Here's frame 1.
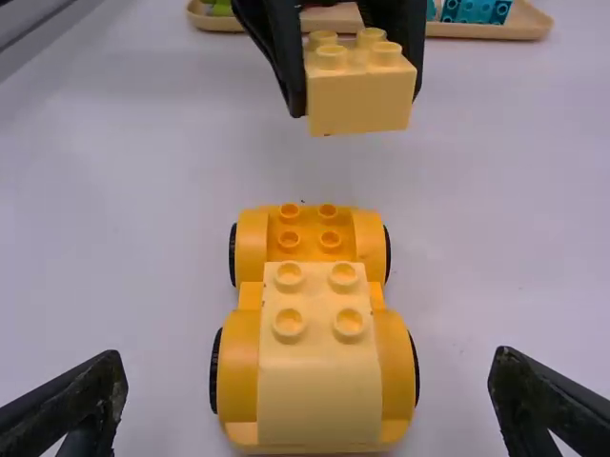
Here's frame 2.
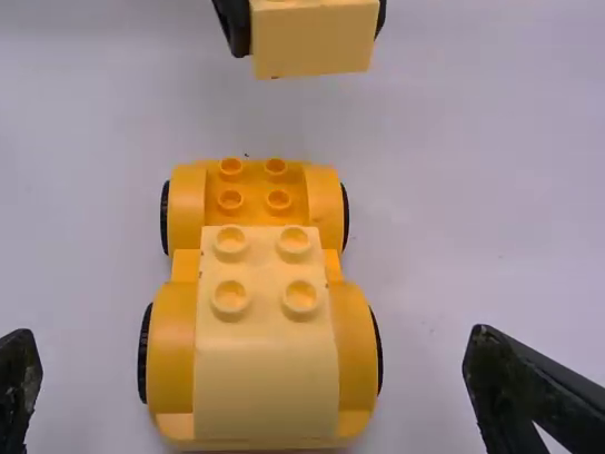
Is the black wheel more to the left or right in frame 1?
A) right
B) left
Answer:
B
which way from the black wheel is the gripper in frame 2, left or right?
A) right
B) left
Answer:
A
